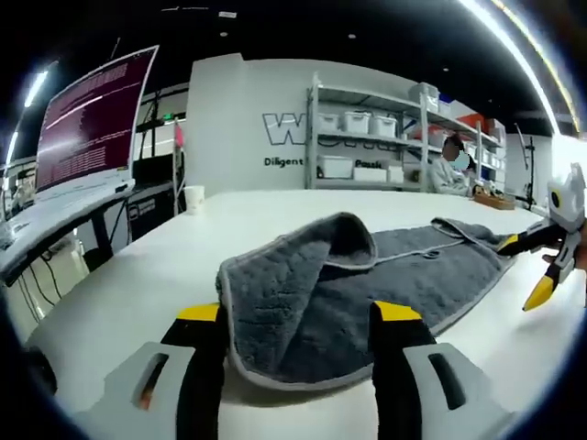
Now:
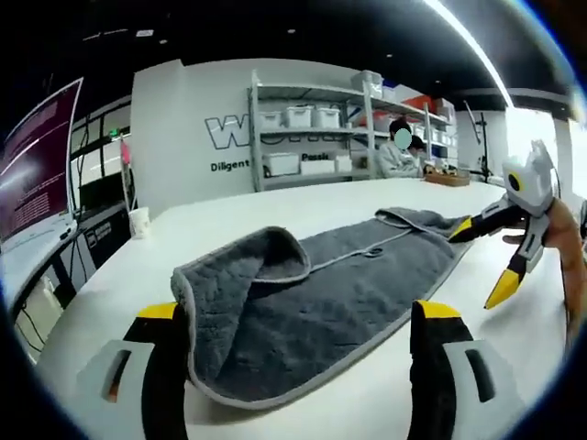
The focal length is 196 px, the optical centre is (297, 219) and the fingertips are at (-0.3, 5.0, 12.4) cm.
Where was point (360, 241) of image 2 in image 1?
[419, 243]
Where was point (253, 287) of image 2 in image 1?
[324, 269]
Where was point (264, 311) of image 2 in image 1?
[331, 293]
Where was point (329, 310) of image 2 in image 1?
[394, 299]
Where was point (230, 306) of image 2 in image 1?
[302, 286]
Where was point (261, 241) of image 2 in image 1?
[330, 228]
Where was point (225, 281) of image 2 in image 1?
[296, 263]
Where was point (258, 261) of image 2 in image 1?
[327, 245]
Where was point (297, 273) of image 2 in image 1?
[364, 262]
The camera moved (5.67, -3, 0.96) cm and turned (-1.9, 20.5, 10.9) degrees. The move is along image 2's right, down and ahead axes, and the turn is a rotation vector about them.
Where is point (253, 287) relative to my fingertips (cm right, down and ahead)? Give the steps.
Same point in image 1: (324, 269)
Lens distortion: too large to triangulate
Depth by eye ≈ 22.7 cm
Right of the camera ≈ -5.4 cm
Down from the camera ≈ 8.4 cm
From the fingertips = (right, down, depth) - fingertips = (-5.4, 8.4, 22.7) - (-0.3, 5.0, 12.4) = (-5.1, 3.4, 10.3) cm
Between the fingers? no
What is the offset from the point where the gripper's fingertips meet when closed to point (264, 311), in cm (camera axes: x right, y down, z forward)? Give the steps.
Same point in image 1: (331, 293)
Lens distortion: too large to triangulate
Depth by eye ≈ 19.4 cm
Right of the camera ≈ -3.6 cm
Down from the camera ≈ 10.0 cm
From the fingertips = (right, down, depth) - fingertips = (-3.6, 10.0, 19.4) - (-0.3, 5.0, 12.4) = (-3.3, 5.0, 7.0) cm
Between the fingers? no
